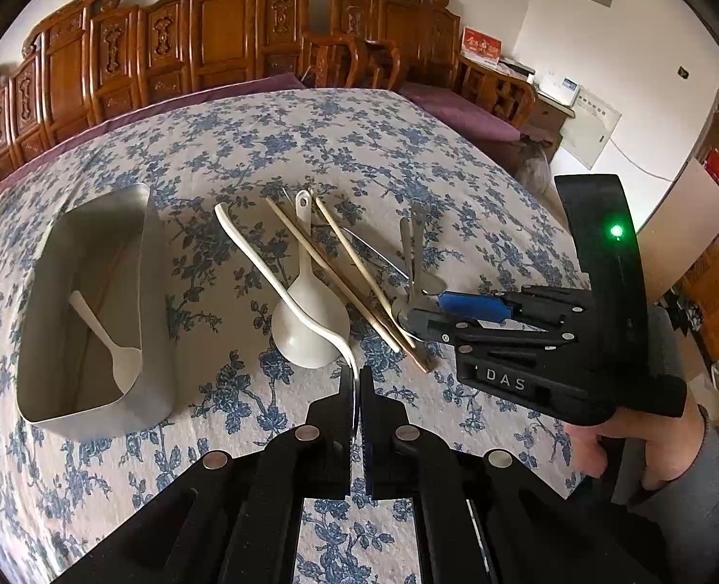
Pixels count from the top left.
Question: how far apart the point at [533, 342] and the point at [449, 118]
(in inches)
Answer: 37.5

Question: nearer the camera? the tray at [149, 310] or the point at [533, 342]
Answer: point at [533, 342]

Question: Would you say the point at [572, 462] or the point at [551, 86] is farther from the camera?
Answer: point at [551, 86]

Question: Estimate, in the real 3D scene, the distance from the tray at [149, 310] to the point at [551, 86]. (in inches)
Answer: 77.8

Question: Is the distance from the camera to the point at [182, 444] greater than the distance to the point at [565, 142]? Write 1 for yes and 0 for no.
Answer: 0

Question: distance camera the point at [228, 206]
(in inches)
Answer: 10.9

